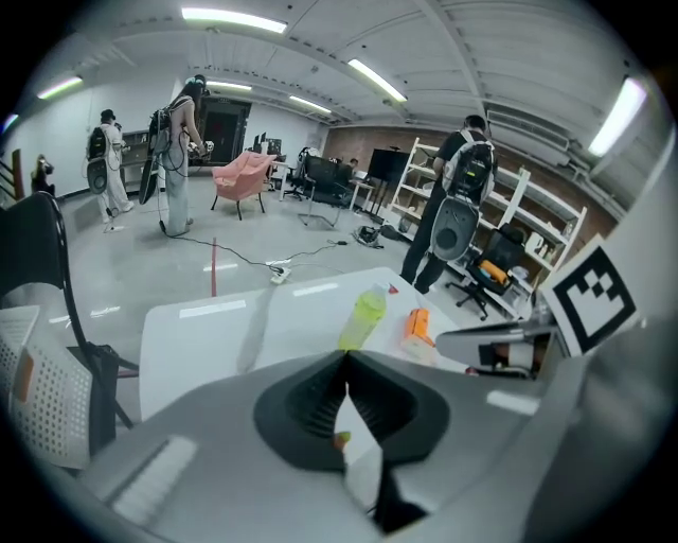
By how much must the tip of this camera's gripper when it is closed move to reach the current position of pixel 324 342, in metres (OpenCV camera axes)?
(-0.058, 0.130, 0.284)

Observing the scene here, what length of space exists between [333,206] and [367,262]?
2.463 m

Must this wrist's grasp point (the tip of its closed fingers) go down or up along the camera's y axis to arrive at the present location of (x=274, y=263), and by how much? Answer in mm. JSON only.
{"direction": "up", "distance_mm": 123}

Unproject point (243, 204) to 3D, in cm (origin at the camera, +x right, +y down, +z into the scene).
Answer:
(-166.2, -111.5, 225.7)

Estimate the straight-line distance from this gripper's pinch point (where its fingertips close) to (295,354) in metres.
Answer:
0.298

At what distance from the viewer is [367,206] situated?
4.160 metres

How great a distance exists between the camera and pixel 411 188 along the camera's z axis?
8.727ft

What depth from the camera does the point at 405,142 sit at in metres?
3.095

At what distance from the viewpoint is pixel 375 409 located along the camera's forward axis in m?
0.076

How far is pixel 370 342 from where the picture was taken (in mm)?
433

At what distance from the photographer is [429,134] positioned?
263.3 cm

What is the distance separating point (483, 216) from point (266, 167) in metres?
3.541

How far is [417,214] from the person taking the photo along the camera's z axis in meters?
2.670

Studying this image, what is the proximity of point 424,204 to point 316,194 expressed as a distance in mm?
1879

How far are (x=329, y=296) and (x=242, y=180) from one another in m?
1.920

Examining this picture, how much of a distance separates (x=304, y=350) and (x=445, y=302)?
1.728 metres

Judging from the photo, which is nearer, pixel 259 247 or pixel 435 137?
pixel 259 247

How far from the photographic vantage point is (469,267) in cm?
157.1

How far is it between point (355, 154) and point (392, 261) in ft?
13.521

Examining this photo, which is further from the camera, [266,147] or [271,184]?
[271,184]

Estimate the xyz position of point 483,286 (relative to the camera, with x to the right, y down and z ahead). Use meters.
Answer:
(1.506, 0.164, 1.397)

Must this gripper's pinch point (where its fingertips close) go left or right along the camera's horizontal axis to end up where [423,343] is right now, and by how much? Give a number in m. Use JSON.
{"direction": "right", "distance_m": 0.213}

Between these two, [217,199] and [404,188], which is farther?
[404,188]

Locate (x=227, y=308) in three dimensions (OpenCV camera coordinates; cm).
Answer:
(-31.7, 9.9, 37.1)

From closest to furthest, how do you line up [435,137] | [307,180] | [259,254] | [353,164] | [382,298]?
[382,298] → [259,254] → [307,180] → [435,137] → [353,164]

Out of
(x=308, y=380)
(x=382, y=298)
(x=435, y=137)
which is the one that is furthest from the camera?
(x=435, y=137)

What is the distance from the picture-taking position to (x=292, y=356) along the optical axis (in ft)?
1.100
